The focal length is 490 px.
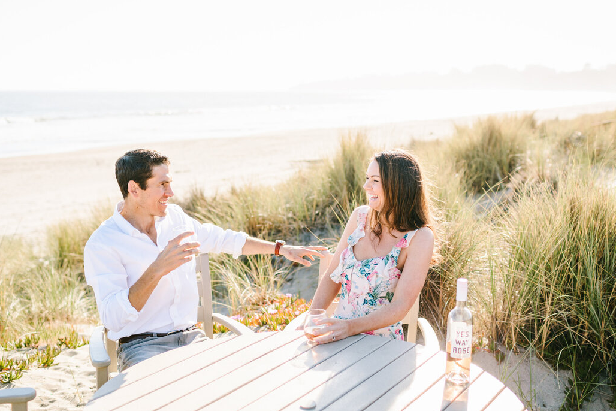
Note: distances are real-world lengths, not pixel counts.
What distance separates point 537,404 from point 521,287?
27.3 inches

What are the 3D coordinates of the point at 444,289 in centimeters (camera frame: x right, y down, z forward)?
(104, 64, 372)

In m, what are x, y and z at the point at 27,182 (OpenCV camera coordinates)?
(-7.32, -0.60, 12.55)

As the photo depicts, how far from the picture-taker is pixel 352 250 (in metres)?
2.75

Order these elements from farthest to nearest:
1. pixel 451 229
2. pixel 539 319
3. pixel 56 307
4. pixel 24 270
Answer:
pixel 24 270 → pixel 56 307 → pixel 451 229 → pixel 539 319

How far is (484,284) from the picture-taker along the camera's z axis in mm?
3586

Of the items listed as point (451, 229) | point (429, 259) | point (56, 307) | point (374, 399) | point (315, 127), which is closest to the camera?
point (374, 399)

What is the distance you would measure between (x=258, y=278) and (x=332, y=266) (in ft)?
6.72

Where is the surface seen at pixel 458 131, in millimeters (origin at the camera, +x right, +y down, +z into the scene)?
(2653, -1309, 8646)

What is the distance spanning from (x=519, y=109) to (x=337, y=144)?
132ft

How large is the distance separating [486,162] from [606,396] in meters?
4.78

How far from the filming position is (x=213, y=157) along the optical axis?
53.0 ft

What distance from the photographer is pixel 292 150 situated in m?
17.3

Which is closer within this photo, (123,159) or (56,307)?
(123,159)

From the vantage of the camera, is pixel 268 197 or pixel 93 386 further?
pixel 268 197

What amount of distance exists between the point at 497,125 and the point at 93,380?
672 cm

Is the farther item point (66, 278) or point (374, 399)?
point (66, 278)

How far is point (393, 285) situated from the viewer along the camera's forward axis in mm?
2550

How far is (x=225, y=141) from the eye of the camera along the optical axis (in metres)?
21.0

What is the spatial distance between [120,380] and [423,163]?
4212 millimetres

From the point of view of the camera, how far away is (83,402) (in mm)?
3251

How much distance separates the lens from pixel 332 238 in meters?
4.49

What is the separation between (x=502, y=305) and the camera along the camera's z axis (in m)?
3.28
